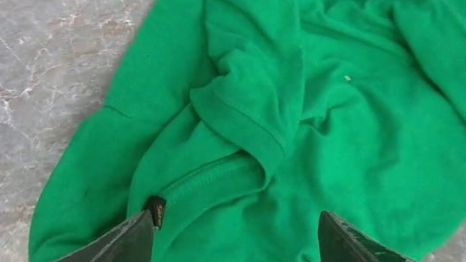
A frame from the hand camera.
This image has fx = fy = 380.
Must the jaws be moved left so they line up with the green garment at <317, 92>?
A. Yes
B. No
B.
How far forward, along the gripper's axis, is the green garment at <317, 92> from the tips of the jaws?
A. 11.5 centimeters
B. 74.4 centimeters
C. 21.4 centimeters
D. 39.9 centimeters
A.
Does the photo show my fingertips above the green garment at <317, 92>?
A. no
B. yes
A.
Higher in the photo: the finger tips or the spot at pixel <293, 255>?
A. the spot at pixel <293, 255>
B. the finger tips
B.
